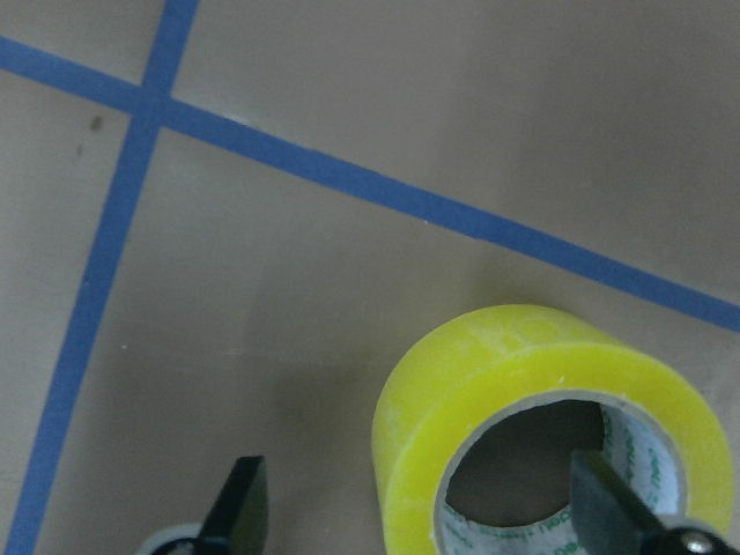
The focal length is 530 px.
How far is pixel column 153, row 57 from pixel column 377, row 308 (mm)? 113
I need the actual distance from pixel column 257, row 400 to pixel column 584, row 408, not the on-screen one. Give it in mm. 126
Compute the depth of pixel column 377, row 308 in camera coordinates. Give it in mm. 196
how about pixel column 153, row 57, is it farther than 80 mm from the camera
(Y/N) Y
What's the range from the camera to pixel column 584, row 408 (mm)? 210
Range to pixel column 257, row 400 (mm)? 198
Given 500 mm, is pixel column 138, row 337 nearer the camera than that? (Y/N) Y
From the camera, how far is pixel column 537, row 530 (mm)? 214
